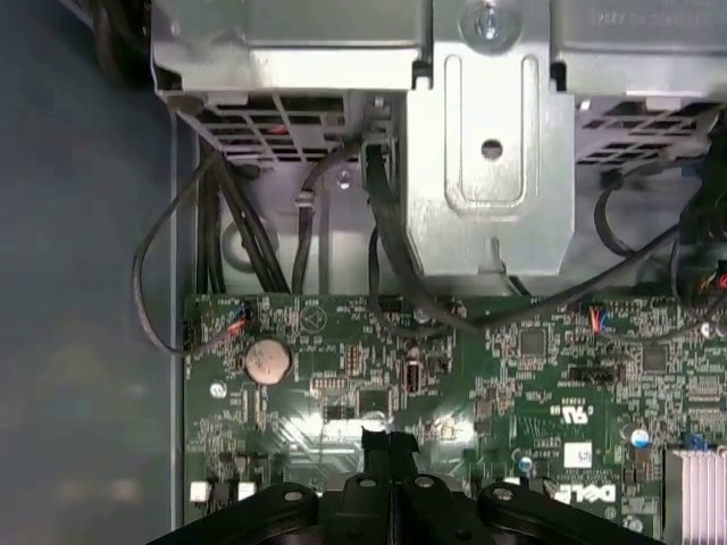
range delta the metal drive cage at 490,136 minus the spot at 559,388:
-8.4 cm.
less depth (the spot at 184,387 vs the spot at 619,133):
The spot at 619,133.
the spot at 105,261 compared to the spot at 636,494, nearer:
The spot at 105,261.
